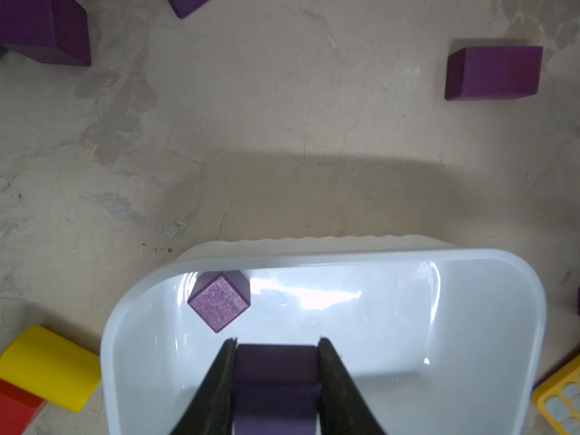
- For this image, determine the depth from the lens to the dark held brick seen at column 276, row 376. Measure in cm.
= 8.1
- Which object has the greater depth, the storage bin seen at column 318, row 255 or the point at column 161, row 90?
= point at column 161, row 90
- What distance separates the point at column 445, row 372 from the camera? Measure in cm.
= 21.1
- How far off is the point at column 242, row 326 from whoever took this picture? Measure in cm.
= 19.3
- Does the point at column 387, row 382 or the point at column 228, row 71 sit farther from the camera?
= point at column 387, row 382
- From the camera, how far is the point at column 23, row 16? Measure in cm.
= 10.9
